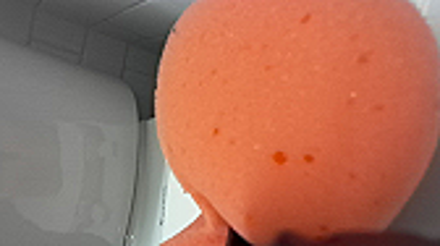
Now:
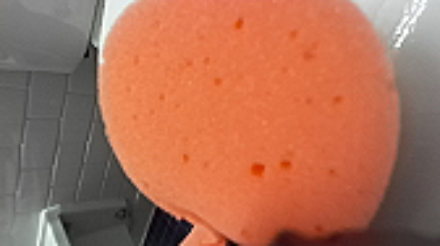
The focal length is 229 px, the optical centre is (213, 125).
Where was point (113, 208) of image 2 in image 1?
out of view
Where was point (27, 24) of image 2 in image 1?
out of view
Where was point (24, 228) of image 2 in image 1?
out of view
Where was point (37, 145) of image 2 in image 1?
out of view
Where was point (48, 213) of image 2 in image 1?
out of view
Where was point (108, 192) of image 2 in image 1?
out of view
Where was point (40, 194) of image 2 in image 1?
out of view
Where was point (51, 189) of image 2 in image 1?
out of view
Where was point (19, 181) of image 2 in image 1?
out of view
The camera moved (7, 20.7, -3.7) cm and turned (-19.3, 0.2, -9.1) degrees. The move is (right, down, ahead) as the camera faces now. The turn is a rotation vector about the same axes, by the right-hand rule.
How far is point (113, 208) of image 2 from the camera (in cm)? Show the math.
Same point in image 1: out of view, so can't triangulate
Estimated depth: about 85.0 cm
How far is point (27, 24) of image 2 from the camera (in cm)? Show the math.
Same point in image 1: out of view, so can't triangulate
Estimated depth: about 36.1 cm
